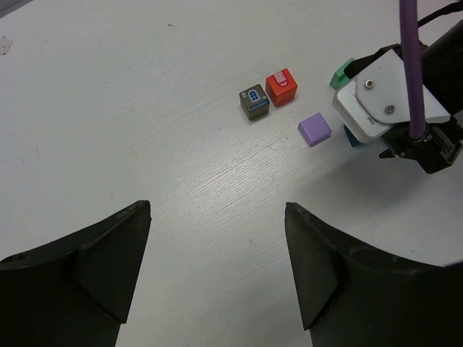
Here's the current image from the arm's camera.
Nudging the red block at x=280, y=84 sideways with fingers on its left side in the camera's view: away from the gripper or toward the gripper? Return JSON.
=> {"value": "away from the gripper"}
Suppose the purple block at x=315, y=130 moved straight down the image without any sideways drift. Would it end up in the right half of the frame? Return JSON.
=> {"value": "yes"}
Would the NumPy slice img[:, :img.shape[1] // 2] include the purple block at x=315, y=130? Return JSON.
=> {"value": "no"}
